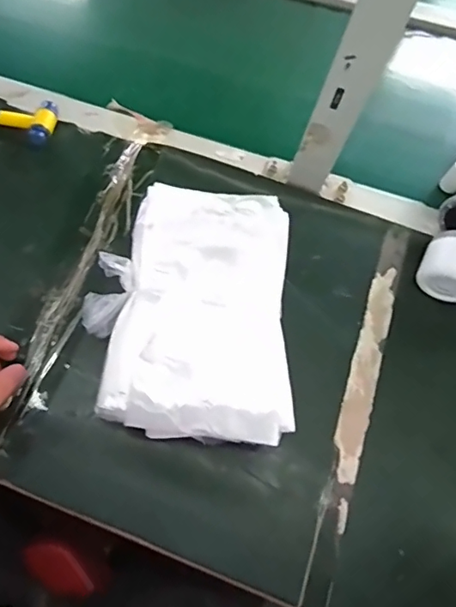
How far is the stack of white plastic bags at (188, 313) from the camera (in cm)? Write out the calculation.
Edge pixels: (183, 187), (183, 438)
True span ~ 24.6 cm
Span in the image = 438 - 187 = 251 px
Focal length ~ 490 px
Depth = focal length * true span / span in the image = 490 * 24.6 / 251 = 48.0 cm
